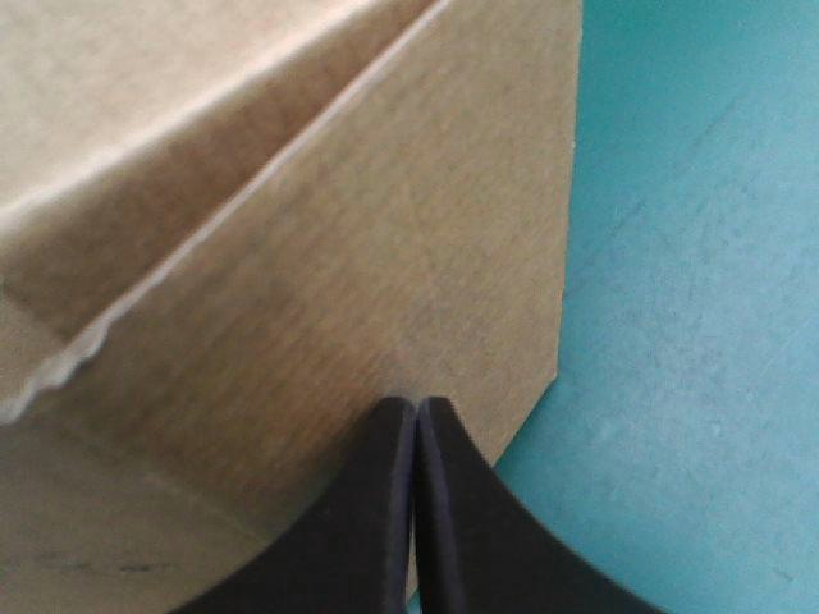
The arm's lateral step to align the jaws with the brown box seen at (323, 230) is 1.2 cm to the left.
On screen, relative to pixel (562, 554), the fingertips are higher.
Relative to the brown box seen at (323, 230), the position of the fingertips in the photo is lower.
